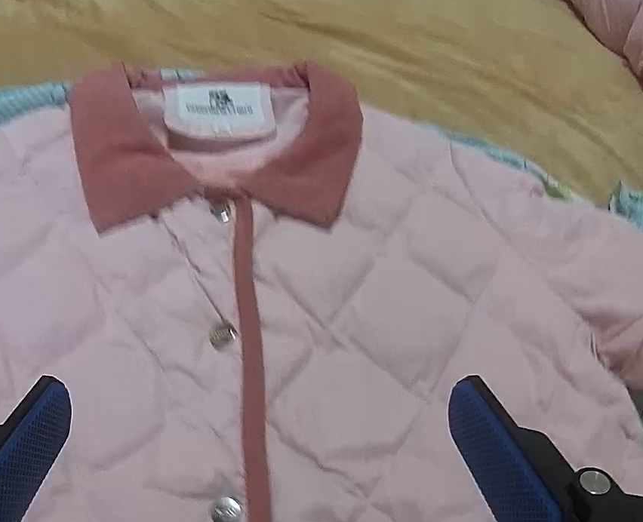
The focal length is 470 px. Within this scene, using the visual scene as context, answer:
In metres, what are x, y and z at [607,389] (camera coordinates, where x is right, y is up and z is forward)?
(0.195, -0.084, 0.261)

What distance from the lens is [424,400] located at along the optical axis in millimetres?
251

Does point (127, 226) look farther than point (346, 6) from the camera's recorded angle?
No

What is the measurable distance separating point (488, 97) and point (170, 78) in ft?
1.165

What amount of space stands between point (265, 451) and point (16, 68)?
48.3 cm

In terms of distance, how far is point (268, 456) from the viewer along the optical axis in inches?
8.61

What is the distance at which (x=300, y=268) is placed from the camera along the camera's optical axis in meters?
0.293

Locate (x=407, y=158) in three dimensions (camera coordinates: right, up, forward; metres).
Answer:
(0.070, 0.081, 0.363)

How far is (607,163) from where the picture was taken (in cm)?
48.0

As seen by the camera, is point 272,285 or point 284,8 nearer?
point 272,285

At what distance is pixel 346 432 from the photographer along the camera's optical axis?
9.21 inches

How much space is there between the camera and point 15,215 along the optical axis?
0.875 ft

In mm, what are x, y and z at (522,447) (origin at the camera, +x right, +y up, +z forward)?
(42, -37, 83)

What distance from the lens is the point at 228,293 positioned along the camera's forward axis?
0.898 ft

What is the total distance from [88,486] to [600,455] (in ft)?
0.958

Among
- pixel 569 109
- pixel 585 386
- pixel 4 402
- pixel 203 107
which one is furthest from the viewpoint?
pixel 569 109

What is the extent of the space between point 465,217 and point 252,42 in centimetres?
31.9

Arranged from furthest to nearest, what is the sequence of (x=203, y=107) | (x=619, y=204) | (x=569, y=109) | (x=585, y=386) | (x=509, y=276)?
1. (x=569, y=109)
2. (x=619, y=204)
3. (x=203, y=107)
4. (x=509, y=276)
5. (x=585, y=386)

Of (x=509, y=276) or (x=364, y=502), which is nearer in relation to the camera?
(x=364, y=502)

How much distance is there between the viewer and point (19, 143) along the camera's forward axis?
295 millimetres

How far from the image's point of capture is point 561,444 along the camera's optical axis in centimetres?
23.8

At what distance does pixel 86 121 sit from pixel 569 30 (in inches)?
37.21

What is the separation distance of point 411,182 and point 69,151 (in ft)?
0.848
